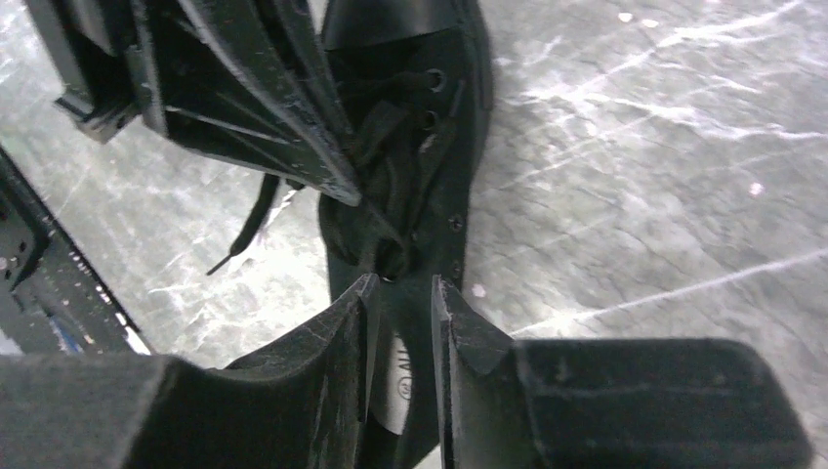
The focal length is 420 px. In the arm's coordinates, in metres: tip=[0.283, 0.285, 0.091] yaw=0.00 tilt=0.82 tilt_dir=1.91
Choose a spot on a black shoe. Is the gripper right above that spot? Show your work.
Black shoe: at (409, 61)
Spot straight below the gripper: (433, 269)
Offset right in the picture ~ -0.012 m
Offset up in the picture ~ 0.087 m
Picture right, in the arm's axes = (cos(yaw), sin(yaw)) = (cos(0.00), sin(0.00)) = (1.000, 0.000)
Picture up, in the arm's axes = (-sin(yaw), cos(yaw)) = (0.000, 1.000)
Move = offset right * picture right + offset up * picture up = -0.012 * (1.000, 0.000) + 0.087 * (0.000, 1.000) = (-0.012, 0.087) m
Target = tip + move = (0.283, 0.285) + (-0.012, 0.087) = (0.271, 0.372) m
Distance to move = sqrt((-0.012)**2 + 0.087**2) = 0.088 m
Lined up (within 0.02 m)? 0.088 >= 0.02, so no
